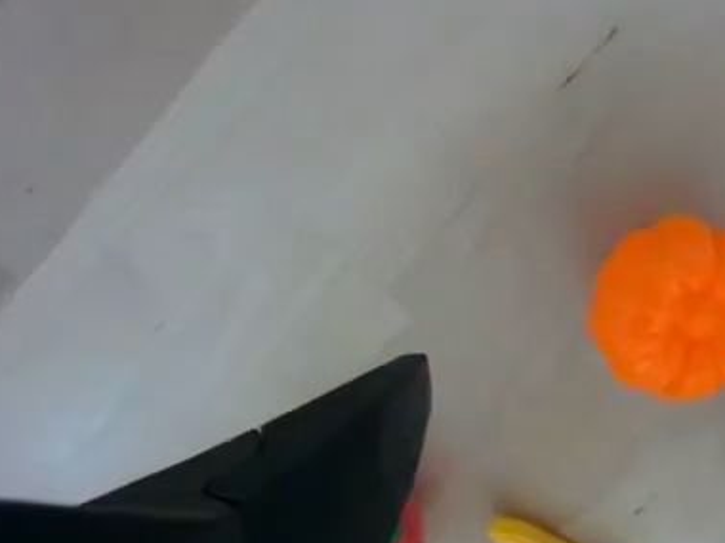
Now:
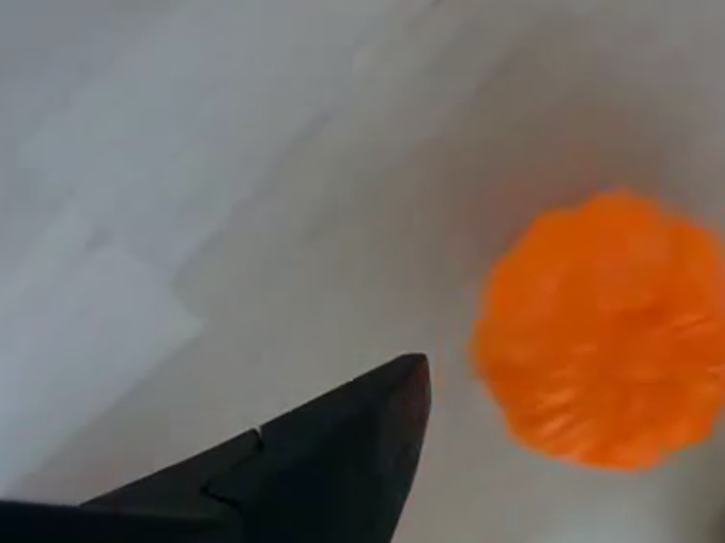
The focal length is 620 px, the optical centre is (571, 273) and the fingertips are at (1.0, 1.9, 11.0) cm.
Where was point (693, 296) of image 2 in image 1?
out of view
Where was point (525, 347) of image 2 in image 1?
[624, 317]
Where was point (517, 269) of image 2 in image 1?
[617, 265]
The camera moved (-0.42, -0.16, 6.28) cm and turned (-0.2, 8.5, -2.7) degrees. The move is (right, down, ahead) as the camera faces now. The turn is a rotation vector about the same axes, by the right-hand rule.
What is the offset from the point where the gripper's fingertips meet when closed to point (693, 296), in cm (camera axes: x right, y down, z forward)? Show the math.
In image 1: out of view, so can't triangulate
Depth by eye ~ 12.6 cm
Right of the camera = (x - centre x) * depth / focal length = (693 - 571) * 12.6 / 620 = 2.5 cm
Down from the camera = (y - centre y) * depth / focal length = (296 - 273) * 12.6 / 620 = 0.5 cm
Offset = (right, down, depth) - fingertips = (2.5, 0.5, 12.6) - (1.0, 1.9, 11.0) = (1.5, -1.4, 1.6) cm
Would closing now pinch that exact spot? no
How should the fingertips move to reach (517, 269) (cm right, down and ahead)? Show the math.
In image 1: (617, 265)
Lens distortion: small
With the camera's turn undone = (617, 265) rotated by (0.2, -8.5, 2.7) degrees = (525, 263)
Disparity in x = 525 - 517 = 8 px, too small to triangulate
Depth by eye ~ 13.4 cm
Right of the camera = (x - centre x) * depth / focal length = (517 - 571) * 13.4 / 620 = -1.2 cm
Down from the camera = (y - centre y) * depth / focal length = (269 - 273) * 13.4 / 620 = -0.1 cm
Offset = (right, down, depth) - fingertips = (-1.2, -0.1, 13.4) - (1.0, 1.9, 11.0) = (-2.2, -2.0, 2.4) cm
Would closing now pinch that exact spot? no
